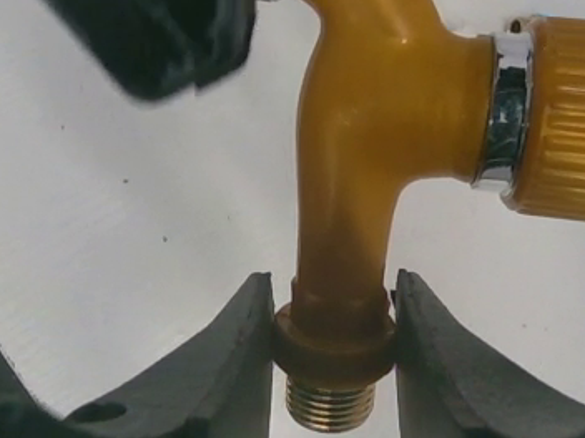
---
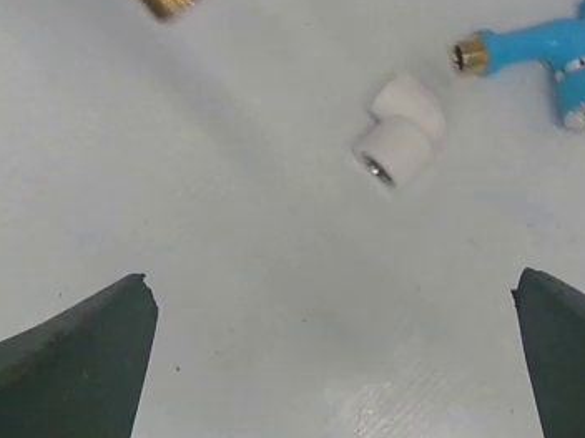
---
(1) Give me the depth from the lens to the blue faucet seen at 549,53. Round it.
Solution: about 15 in
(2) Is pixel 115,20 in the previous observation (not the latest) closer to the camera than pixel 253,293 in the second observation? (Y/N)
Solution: Y
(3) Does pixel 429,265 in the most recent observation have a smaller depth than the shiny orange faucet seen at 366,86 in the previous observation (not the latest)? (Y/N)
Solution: N
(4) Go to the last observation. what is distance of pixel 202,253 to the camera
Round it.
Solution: about 15 in
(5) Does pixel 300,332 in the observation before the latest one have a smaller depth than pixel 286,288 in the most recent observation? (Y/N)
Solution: Y
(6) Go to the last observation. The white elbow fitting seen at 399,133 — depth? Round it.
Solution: about 14 in
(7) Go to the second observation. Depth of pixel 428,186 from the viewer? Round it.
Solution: about 15 in
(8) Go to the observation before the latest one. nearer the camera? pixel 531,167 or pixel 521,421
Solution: pixel 521,421
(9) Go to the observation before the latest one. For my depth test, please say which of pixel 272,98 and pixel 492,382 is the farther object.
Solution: pixel 272,98
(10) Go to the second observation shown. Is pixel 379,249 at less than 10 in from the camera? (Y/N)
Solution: N
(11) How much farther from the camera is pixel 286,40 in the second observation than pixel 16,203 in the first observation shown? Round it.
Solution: 2 in
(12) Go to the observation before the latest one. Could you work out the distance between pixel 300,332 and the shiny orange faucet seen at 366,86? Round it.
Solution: about 2 in
